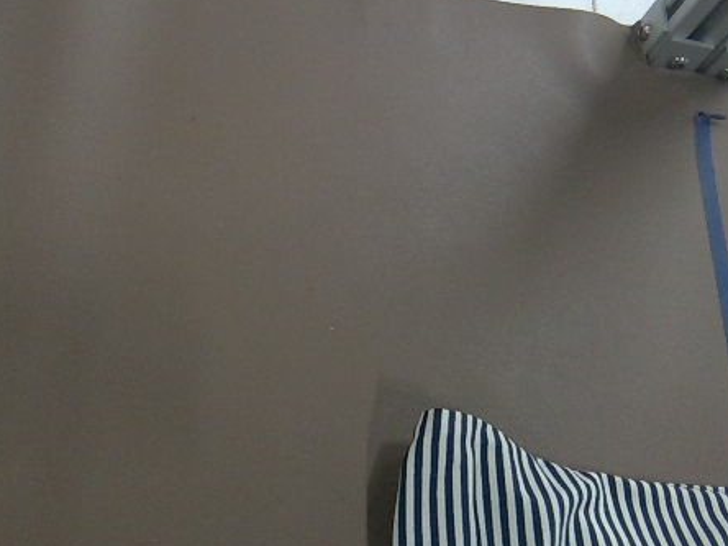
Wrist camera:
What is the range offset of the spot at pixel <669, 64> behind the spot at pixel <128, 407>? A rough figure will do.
0.14 metres

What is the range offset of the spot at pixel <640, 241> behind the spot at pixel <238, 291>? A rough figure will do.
0.06 metres

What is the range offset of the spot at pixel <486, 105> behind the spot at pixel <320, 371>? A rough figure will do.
0.08 metres

